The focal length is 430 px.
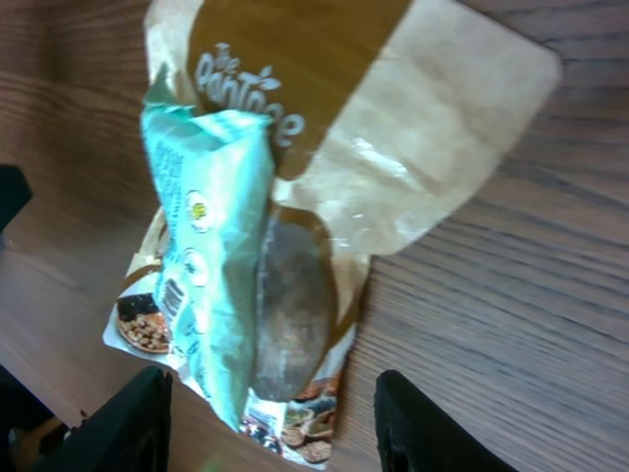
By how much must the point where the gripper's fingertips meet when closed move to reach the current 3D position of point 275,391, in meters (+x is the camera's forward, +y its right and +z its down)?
(0.079, -0.009, 0.029)

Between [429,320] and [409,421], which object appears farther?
[429,320]

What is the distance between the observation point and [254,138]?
0.379 feet

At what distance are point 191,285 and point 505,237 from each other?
4.07 inches

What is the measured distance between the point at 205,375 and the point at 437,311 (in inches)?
3.58

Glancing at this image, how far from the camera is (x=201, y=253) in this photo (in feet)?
0.416

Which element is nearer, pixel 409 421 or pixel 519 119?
pixel 409 421

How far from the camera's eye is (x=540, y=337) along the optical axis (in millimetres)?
150

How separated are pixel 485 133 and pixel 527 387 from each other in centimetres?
9.7

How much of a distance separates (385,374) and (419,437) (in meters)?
0.023

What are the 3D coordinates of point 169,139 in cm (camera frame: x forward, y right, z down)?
(12.7, -4.4, -2.9)

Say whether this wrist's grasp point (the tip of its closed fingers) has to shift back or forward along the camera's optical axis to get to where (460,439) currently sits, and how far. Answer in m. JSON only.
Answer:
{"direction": "back", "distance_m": 0.029}

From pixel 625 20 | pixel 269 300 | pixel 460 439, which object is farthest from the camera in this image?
pixel 269 300

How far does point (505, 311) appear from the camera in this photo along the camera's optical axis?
15.3cm

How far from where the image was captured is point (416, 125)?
12.0 cm

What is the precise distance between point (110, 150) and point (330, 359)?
0.177 m

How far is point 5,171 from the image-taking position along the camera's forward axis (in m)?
0.159

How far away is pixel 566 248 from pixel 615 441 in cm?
7.1

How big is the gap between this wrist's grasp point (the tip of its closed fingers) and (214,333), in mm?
52

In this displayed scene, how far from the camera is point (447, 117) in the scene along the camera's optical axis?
11.9 cm

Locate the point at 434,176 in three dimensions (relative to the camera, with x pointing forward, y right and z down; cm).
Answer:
(12.5, 3.4, -1.7)

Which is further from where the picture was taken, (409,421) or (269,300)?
(269,300)

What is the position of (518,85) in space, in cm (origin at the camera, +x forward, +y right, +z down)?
(11.8, 5.5, -4.1)

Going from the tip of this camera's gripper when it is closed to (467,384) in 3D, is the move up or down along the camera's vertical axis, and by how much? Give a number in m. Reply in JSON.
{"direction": "down", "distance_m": 0.025}

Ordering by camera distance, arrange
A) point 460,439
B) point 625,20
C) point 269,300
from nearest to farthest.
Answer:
point 460,439 < point 625,20 < point 269,300

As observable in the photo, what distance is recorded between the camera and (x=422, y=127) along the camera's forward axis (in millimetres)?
120

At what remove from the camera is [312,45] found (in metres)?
0.126
